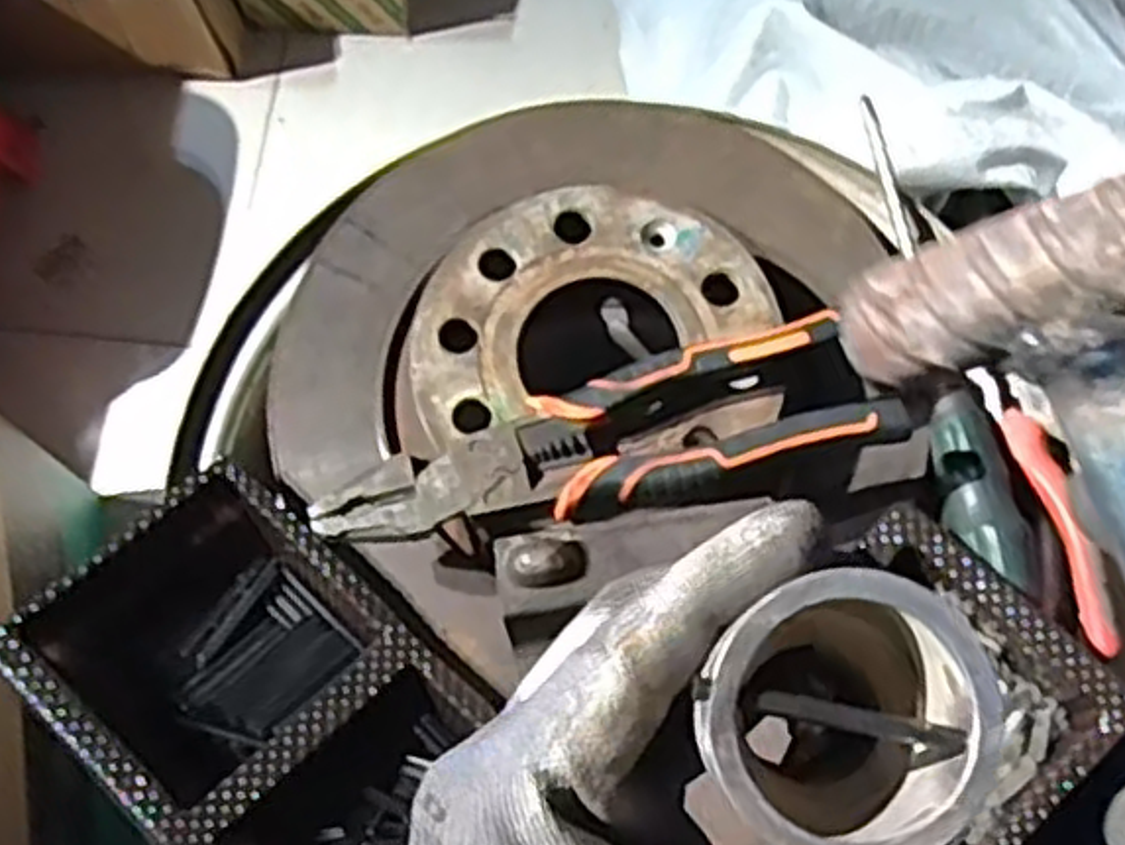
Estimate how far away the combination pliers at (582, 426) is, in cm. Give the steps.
Opposite edges: (331, 541), (891, 398)
True size parallel to the image plane: about 21.7 cm
Apparent size = sqrt((891 - 331)^2 + (541 - 398)^2) = 578 px
Focal length: about 1180 px
Distance = focal length * true size / apparent size = 1180 * 21.7 / 578 = 44.3 cm
